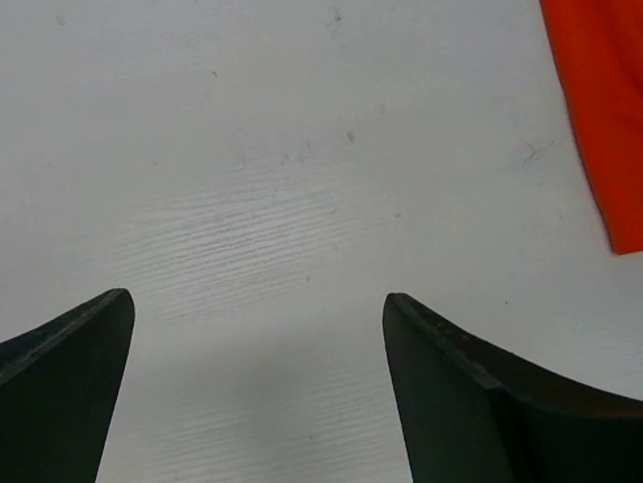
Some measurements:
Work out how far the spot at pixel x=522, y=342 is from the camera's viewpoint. Estimated at 35 cm.
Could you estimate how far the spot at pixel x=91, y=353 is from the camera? Roughly 12 cm.
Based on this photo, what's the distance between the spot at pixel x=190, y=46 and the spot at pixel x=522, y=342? Just about 30 cm.
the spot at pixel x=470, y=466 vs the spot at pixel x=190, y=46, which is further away The farther one is the spot at pixel x=190, y=46.
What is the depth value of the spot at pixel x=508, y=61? 37 cm, roughly.
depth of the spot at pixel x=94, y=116 33 cm.
